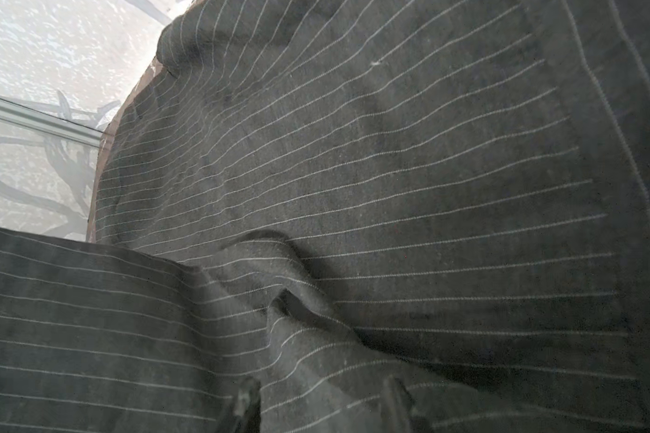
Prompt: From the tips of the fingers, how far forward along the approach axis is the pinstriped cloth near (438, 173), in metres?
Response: ~0.076 m

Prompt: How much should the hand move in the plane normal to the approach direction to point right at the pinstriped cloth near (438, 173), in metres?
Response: Right by 0.059 m and up by 0.036 m

